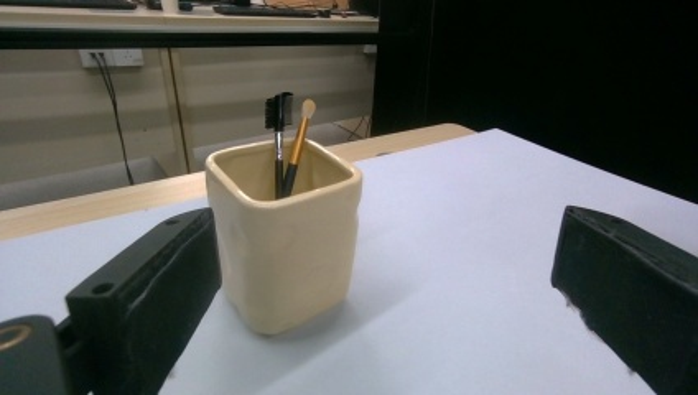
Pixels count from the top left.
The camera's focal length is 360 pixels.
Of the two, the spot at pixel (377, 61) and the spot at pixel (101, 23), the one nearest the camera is the spot at pixel (101, 23).
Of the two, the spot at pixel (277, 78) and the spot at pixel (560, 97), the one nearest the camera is the spot at pixel (560, 97).
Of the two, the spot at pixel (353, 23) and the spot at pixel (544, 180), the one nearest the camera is the spot at pixel (544, 180).
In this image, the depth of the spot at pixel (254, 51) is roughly 1.43m.
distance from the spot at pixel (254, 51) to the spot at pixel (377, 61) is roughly 0.50m
